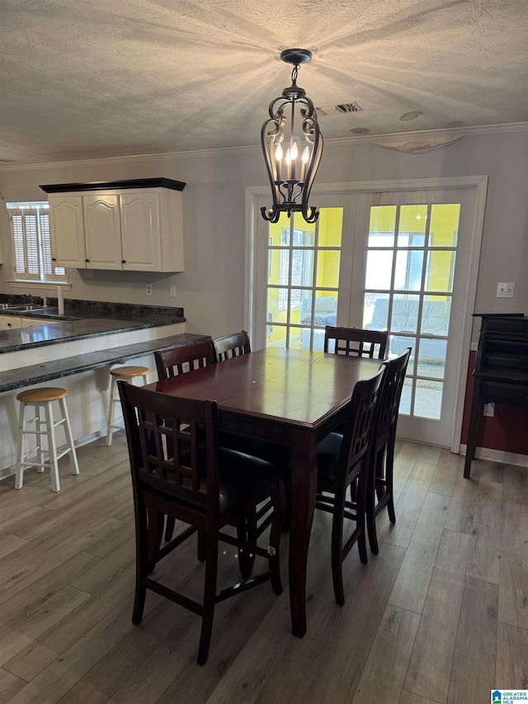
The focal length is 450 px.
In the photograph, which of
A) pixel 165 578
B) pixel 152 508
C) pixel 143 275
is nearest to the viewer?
pixel 152 508

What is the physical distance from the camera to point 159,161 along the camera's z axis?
4.19 metres

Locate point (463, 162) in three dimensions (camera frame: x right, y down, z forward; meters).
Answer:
(1.41, -1.34, 3.16)

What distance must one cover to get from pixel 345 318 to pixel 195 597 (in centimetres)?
247

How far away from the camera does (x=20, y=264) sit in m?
5.31

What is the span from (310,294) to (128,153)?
85.3 inches

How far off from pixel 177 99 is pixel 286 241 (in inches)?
58.9

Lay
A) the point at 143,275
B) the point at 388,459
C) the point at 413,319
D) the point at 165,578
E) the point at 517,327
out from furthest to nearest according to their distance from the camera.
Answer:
the point at 143,275
the point at 413,319
the point at 517,327
the point at 388,459
the point at 165,578

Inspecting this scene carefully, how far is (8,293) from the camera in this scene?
5371mm

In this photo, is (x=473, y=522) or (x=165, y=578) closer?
(x=165, y=578)

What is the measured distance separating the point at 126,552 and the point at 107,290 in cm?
316

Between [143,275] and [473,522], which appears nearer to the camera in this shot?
[473,522]

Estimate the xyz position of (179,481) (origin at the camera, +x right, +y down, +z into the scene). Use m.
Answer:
(-0.30, 0.47, 1.61)

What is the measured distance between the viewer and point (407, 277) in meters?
3.51

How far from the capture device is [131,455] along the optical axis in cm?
171

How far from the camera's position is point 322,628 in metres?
1.79

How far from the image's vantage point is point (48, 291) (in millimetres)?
5098

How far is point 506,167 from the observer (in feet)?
9.99

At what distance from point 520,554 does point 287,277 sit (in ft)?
8.53

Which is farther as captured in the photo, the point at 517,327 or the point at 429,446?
the point at 429,446

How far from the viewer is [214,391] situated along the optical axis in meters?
2.03

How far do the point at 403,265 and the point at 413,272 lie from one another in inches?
4.0

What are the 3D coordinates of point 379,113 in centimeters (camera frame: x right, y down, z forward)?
(74, -153, 286)
